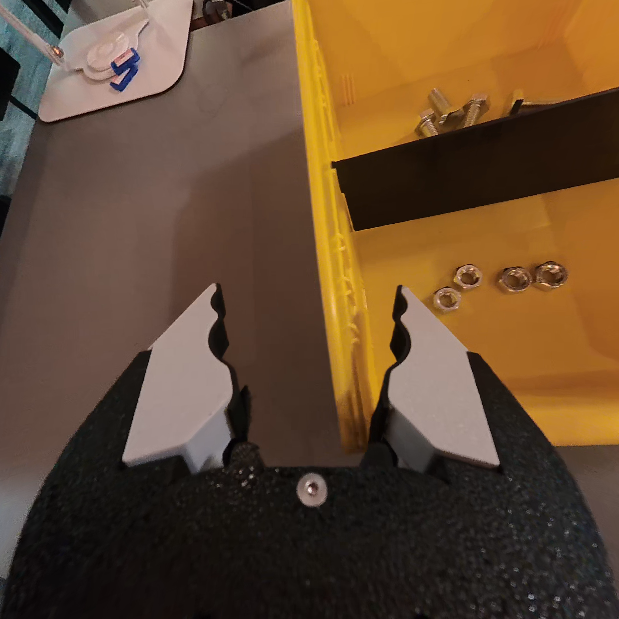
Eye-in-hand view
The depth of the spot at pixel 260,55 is 0.287 metres.
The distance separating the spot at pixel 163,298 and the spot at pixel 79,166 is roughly 0.228 metres.
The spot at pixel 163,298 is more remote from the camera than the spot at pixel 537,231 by 0.059 metres.
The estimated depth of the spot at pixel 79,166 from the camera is 0.315 metres.
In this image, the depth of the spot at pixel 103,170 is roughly 0.303 metres.
